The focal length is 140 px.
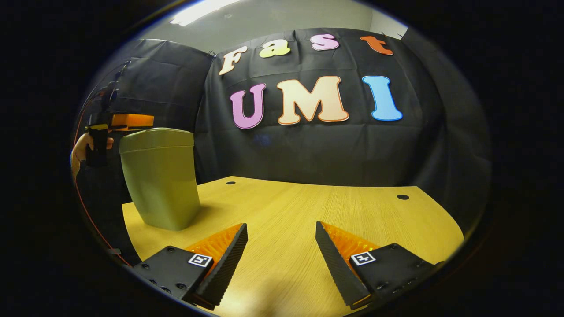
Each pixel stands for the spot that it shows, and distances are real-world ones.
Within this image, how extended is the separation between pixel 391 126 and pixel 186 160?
842 millimetres

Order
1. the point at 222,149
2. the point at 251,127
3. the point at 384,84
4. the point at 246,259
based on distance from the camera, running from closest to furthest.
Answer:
the point at 246,259 → the point at 384,84 → the point at 251,127 → the point at 222,149

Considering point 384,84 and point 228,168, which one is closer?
point 384,84

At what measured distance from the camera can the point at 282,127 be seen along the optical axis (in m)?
0.755

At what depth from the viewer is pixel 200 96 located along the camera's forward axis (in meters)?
1.028

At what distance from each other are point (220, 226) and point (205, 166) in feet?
3.424

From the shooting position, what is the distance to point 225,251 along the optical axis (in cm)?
8.2

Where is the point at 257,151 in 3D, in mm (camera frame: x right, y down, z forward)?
(-168, -84, 869)

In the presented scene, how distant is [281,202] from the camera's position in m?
0.516

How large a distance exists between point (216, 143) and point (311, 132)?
2.581 ft

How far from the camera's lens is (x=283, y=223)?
359 mm

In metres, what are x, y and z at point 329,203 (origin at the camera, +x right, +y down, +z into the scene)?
(0.171, 0.169, 0.474)

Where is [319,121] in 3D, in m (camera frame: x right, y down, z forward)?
(0.181, -0.234, 0.653)

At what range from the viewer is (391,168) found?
0.529 metres

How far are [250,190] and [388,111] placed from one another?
2.732ft

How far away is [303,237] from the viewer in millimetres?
281

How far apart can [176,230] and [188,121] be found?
1125mm

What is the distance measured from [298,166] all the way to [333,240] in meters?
0.662

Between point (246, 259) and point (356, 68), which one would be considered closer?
point (246, 259)

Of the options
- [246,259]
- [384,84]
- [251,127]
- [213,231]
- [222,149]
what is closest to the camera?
[246,259]

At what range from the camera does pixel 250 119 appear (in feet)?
2.775

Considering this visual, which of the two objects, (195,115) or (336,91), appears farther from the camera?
(195,115)

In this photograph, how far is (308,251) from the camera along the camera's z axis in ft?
0.739
